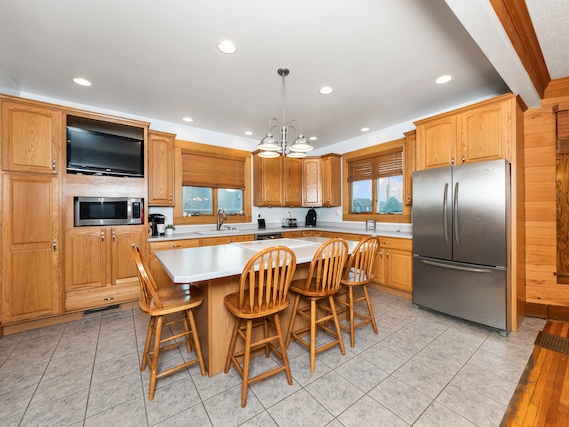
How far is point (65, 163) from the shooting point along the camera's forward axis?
2.83 meters

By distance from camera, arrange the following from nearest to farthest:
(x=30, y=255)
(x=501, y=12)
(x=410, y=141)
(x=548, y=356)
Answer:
1. (x=501, y=12)
2. (x=548, y=356)
3. (x=30, y=255)
4. (x=410, y=141)

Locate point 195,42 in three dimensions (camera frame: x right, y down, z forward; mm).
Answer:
(-736, -1425, 2060)

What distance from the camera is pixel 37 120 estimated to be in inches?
106

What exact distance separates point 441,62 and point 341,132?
219 centimetres

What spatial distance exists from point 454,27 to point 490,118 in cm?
118

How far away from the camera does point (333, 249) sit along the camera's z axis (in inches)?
77.6

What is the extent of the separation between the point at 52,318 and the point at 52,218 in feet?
3.65

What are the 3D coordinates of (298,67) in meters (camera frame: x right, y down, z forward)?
(0.14, -1.43, 2.40)

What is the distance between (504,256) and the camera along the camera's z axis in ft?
7.81

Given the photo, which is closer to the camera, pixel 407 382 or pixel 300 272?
pixel 407 382

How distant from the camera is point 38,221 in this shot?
106 inches

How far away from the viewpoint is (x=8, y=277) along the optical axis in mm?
2537

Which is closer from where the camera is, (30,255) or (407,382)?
(407,382)

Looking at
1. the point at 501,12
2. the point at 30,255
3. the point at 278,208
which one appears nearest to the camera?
the point at 501,12

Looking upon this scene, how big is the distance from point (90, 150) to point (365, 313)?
3859 millimetres

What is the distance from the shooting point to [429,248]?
293cm

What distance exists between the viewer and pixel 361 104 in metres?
3.24

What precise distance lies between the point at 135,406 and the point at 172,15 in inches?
106

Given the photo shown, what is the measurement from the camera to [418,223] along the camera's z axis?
9.99ft

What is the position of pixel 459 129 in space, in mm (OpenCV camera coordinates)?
(2009, -963, 2769)

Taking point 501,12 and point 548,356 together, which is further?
point 548,356

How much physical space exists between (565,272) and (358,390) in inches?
111
